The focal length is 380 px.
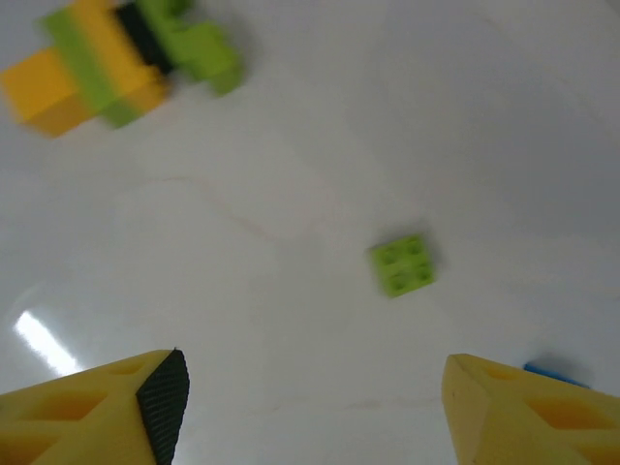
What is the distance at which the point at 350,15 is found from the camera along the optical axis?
252 mm

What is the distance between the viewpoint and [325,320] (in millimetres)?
243

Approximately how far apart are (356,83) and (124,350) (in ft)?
0.745

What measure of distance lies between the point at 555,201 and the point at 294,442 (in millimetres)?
230

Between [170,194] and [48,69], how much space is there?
95mm

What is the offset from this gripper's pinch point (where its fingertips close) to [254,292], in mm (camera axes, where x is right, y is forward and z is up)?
(-36, 148, -4)

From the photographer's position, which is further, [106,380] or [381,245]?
[381,245]

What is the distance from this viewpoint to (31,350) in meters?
0.238

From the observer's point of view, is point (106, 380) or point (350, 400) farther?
point (350, 400)

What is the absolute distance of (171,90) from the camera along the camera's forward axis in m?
0.247

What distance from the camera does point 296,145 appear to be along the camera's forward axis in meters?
0.247

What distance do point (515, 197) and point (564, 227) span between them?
3.8 centimetres

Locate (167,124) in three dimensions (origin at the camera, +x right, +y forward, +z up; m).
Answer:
(-0.091, 0.246, 0.070)

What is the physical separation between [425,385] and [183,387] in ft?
0.631

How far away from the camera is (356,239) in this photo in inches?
9.65

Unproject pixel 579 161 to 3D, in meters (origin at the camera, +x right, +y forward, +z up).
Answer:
(0.180, 0.250, 0.047)

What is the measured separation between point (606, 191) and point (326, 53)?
0.677 ft

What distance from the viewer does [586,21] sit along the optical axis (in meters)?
0.254

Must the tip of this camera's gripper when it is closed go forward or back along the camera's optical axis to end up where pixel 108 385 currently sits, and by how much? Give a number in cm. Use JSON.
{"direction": "back", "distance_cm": 2.1}

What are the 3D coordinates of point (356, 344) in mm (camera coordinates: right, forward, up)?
(31, 242, -71)

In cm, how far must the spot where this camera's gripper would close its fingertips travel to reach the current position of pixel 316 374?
15.7

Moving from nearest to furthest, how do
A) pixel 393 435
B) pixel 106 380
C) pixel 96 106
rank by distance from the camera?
pixel 106 380, pixel 96 106, pixel 393 435

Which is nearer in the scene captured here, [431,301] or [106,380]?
[106,380]

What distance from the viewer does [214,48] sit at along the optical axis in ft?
0.714

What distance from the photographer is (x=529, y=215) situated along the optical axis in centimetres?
24.8

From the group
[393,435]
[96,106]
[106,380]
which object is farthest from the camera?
[393,435]

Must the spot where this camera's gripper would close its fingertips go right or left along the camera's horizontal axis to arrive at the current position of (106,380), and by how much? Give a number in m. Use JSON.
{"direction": "left", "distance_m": 0.041}
